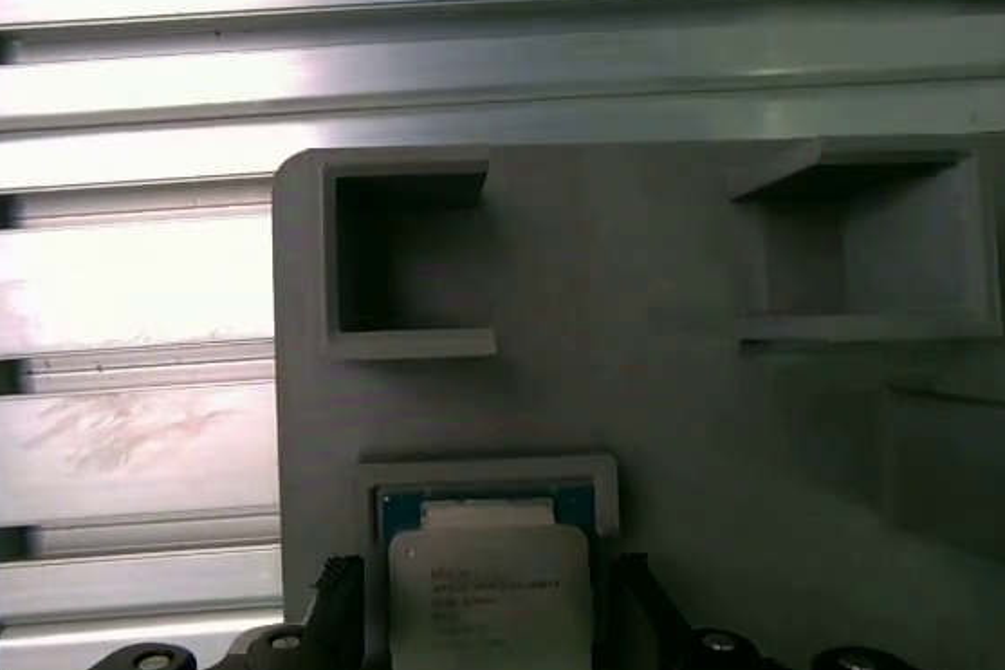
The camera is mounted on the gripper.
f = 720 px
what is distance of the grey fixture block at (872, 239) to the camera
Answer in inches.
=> 6.2 in.
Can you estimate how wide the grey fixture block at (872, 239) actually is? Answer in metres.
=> 0.048 m.
